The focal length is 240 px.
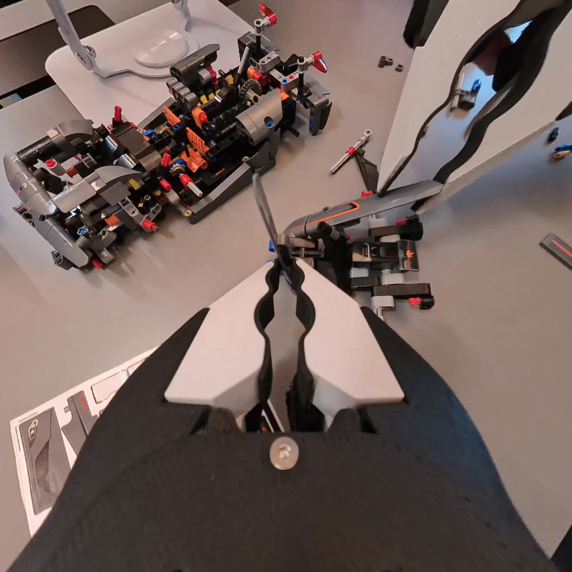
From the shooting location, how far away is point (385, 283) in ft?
0.581

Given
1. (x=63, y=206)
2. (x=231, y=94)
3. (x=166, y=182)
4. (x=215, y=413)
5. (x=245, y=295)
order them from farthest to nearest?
(x=231, y=94) → (x=166, y=182) → (x=63, y=206) → (x=245, y=295) → (x=215, y=413)

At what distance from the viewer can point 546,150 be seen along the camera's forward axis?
0.801 feet

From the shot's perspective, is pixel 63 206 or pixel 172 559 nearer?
pixel 172 559

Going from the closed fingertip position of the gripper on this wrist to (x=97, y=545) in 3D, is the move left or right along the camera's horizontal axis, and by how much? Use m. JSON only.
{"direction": "left", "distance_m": 0.030}

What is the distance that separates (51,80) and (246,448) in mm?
441

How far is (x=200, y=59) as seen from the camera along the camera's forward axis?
0.213 metres

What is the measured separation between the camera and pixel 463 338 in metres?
0.185

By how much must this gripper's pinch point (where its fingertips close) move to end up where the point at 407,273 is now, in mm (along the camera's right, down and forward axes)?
(102, 5, 50)

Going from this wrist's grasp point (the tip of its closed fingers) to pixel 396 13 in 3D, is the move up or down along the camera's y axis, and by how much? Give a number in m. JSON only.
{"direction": "up", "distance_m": 0.342}

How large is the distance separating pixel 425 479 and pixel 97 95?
39.3 cm

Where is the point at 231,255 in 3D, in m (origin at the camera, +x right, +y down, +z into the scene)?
(-0.046, -0.026, 0.205)

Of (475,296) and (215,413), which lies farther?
(475,296)

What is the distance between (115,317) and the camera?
0.187m

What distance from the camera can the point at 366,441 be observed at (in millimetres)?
51

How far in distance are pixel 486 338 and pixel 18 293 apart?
0.370 metres

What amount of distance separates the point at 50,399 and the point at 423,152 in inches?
14.92

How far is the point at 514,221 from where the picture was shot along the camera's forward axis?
0.218 m

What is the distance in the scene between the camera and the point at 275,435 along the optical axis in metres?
0.052

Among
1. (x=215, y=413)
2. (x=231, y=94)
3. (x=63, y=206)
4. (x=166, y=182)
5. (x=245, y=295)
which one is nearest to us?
(x=215, y=413)

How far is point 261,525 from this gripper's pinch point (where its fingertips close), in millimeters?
125

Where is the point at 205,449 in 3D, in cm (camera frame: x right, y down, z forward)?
(-1.7, 3.4, 4.9)

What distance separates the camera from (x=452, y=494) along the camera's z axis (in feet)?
0.143

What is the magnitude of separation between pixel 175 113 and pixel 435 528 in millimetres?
296

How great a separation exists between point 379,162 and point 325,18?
0.776ft

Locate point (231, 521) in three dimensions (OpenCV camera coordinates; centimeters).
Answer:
(-0.9, 4.0, 4.1)

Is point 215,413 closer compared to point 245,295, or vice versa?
point 215,413
